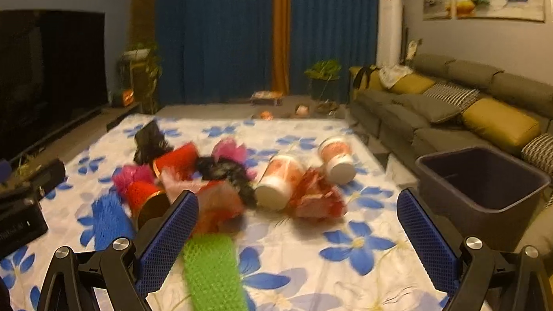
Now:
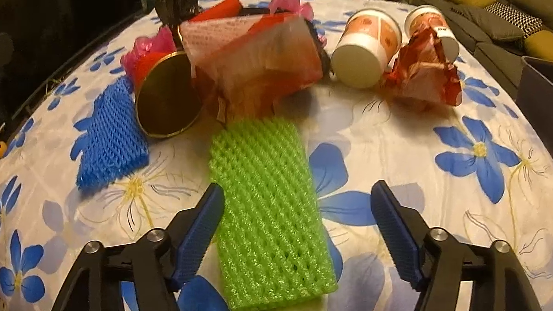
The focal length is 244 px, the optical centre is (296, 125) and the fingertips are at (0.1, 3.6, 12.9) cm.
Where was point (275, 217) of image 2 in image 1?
[218, 281]
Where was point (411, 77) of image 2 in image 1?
[302, 204]
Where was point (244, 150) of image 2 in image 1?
[202, 250]
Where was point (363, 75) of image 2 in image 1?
[275, 203]
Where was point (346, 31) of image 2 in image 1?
[265, 172]
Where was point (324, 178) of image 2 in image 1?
[247, 266]
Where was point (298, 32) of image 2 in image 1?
[228, 189]
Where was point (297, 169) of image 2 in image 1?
[229, 261]
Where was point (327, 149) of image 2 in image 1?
[249, 250]
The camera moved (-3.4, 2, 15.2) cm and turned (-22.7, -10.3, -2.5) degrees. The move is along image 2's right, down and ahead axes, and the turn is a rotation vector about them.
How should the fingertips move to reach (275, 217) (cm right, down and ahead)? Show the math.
Same point in image 1: (218, 281)
Lens distortion: too large to triangulate
Depth ~ 12.5 cm
Right of the camera ~ -1.1 cm
Down from the camera ~ 5.0 cm
Offset = (right, down, depth) - fingertips = (-1.1, 5.0, 12.5) - (0.1, 3.6, 12.9) = (-1.2, 1.4, -0.4) cm
Between the fingers? maybe
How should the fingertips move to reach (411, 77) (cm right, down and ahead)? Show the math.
Same point in image 1: (302, 204)
Lens distortion: too large to triangulate
Depth ~ 19.9 cm
Right of the camera ~ 10.4 cm
Down from the camera ~ -4.4 cm
Offset = (right, down, depth) - fingertips = (10.4, -4.4, 19.9) - (0.1, 3.6, 12.9) = (10.3, -8.0, 7.0) cm
Between the fingers? no
